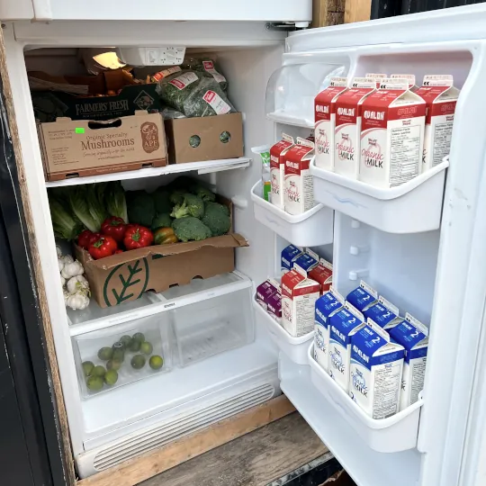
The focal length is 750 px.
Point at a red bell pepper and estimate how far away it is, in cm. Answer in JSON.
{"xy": [138, 238], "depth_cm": 234.3}
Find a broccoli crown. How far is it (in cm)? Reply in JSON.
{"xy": [190, 229], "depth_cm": 235.6}
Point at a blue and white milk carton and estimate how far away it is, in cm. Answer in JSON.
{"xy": [412, 357], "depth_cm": 159.8}
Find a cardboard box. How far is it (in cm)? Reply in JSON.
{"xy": [102, 145], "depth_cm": 206.5}
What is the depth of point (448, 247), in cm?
148.6
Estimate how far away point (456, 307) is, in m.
1.53
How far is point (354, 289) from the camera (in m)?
1.87
